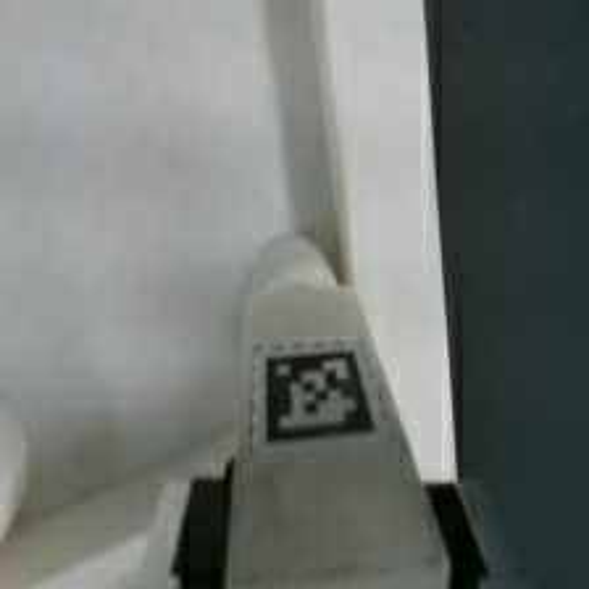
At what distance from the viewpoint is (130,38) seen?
0.132m

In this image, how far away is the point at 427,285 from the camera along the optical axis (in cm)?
12.8

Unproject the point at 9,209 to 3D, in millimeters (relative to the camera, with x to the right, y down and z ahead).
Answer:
(-95, -15, 137)

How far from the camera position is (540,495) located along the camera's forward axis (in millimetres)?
179

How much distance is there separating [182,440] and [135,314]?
0.032 m

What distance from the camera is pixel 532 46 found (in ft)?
0.488

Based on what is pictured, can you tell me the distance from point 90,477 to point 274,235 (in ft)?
0.279

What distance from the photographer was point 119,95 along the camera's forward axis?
13.5cm

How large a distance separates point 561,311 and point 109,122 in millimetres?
173

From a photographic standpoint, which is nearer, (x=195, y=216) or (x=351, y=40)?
(x=351, y=40)

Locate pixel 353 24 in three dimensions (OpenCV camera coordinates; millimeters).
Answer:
(15, -41, 113)

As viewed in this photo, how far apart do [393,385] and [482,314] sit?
53 millimetres

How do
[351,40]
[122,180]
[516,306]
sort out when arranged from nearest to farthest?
[351,40] → [122,180] → [516,306]

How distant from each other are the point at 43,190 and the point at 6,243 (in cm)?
1.7

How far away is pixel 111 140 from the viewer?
0.449ft

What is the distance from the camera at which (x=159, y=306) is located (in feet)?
0.482

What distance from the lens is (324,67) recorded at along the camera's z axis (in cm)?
12.6

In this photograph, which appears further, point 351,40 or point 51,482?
point 51,482

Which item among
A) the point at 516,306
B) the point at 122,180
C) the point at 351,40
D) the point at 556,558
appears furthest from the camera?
the point at 556,558

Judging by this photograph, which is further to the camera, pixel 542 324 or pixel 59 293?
pixel 542 324

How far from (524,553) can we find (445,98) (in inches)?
4.67

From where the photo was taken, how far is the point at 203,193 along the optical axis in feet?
0.467

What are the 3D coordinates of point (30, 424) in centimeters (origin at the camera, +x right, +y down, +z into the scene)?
(-9.6, 2.7, 14.9)
